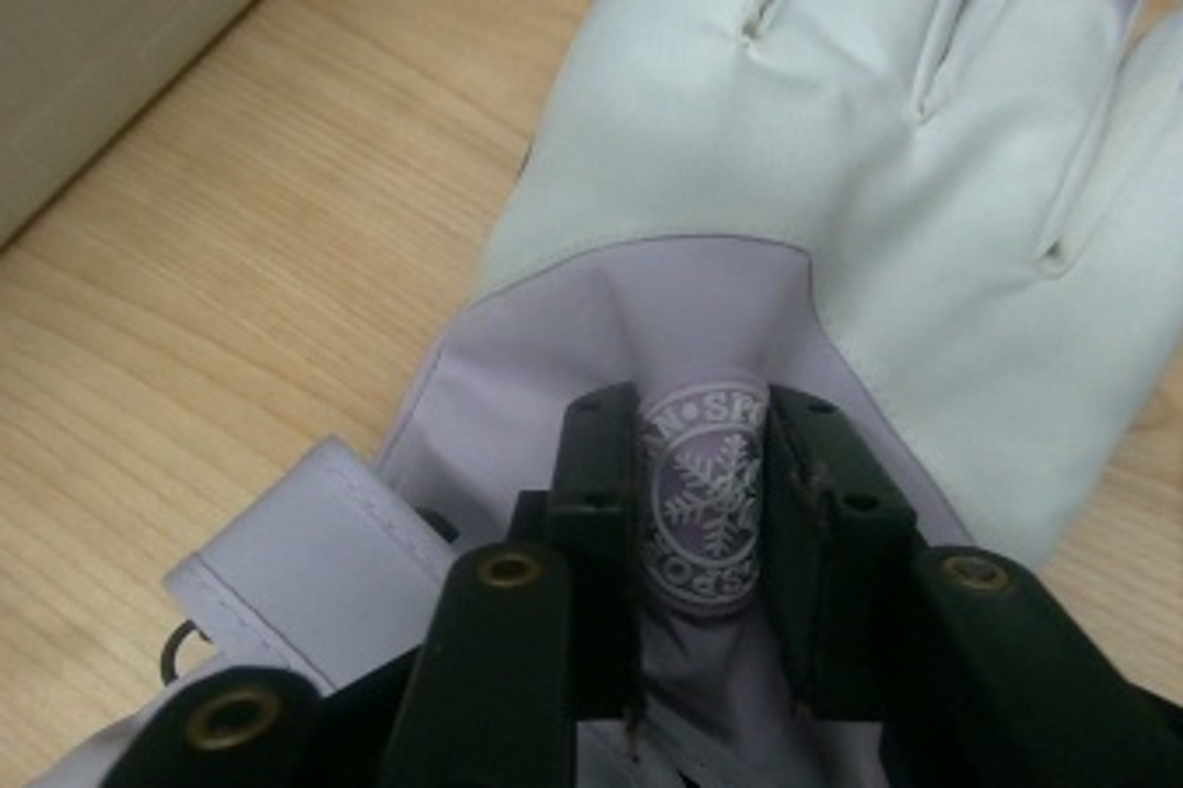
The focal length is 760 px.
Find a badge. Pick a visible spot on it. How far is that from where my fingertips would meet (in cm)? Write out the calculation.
Where the fingertips would meet: pixel (681, 463), depth ~ 11.2 cm
Badge: pixel (705, 502), depth ~ 9.9 cm
Forward = object depth - fingertip depth = 9.9 - 11.2 = -1.3 cm
Right of the fingertips ~ 0.2 cm
Down from the fingertips ~ 0.4 cm
Straight-line distance = sqrt(forward**2 + right**2 + down**2) = sqrt((-1.3)**2 + 0.2**2 + 0.4**2) = 1.4 cm
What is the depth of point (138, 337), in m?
0.186
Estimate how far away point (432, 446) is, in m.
0.139
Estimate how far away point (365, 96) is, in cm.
20.8
